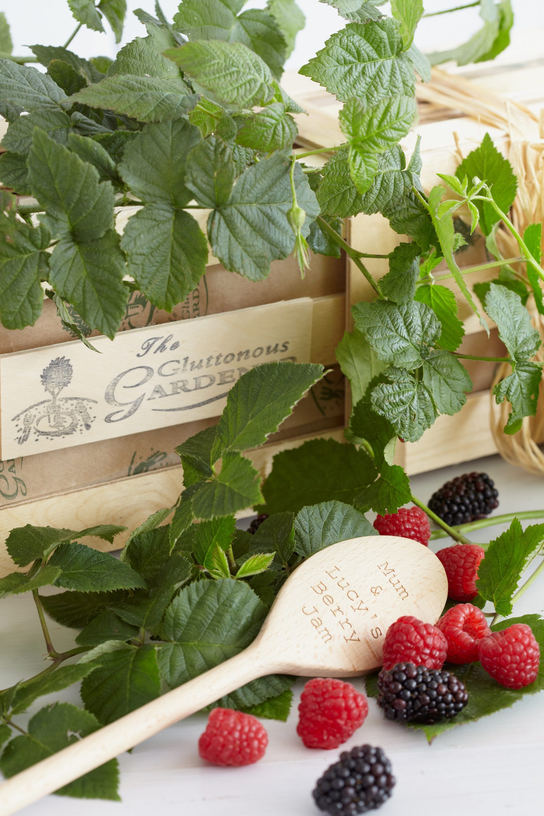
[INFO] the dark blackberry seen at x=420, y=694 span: 2.9 cm
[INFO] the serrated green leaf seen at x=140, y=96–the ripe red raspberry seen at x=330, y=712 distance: 21.2 cm
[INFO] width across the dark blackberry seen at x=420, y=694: 1.8 cm
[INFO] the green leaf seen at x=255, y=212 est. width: 4.1 cm
